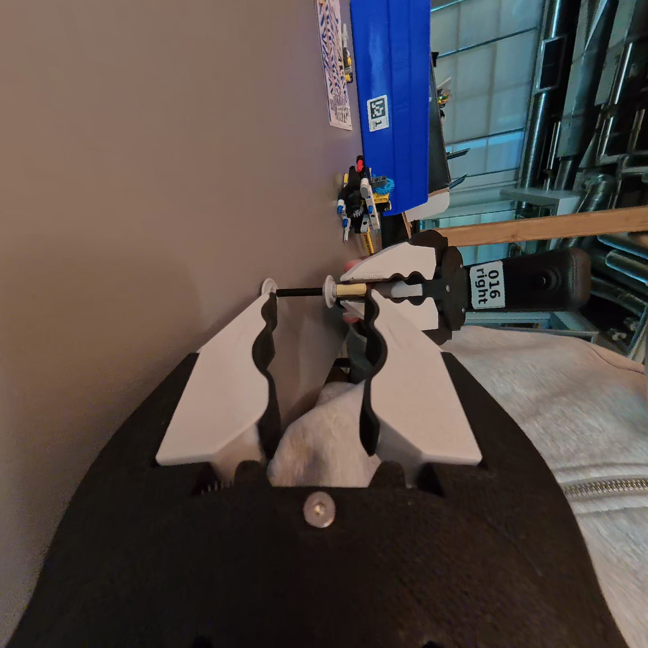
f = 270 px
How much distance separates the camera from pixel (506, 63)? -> 4788 mm
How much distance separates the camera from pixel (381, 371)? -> 86 mm
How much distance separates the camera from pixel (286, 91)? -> 196 mm
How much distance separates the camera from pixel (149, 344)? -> 97 mm
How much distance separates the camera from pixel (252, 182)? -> 157 mm
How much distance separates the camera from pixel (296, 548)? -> 45 mm
